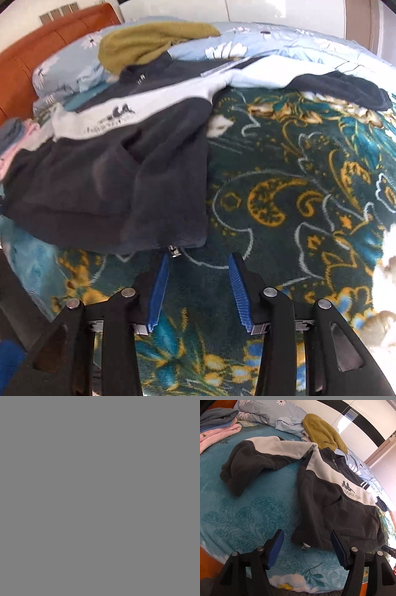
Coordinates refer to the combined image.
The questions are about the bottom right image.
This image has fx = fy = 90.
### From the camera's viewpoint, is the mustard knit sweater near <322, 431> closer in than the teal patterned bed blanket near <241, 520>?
nope

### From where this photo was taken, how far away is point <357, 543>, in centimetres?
about 18.8 centimetres

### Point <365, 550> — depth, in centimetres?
about 18.8 centimetres

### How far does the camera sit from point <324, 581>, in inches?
about 4.6 inches

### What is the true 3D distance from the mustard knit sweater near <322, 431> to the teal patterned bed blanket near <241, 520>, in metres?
about 0.614 metres

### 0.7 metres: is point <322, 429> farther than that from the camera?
nope

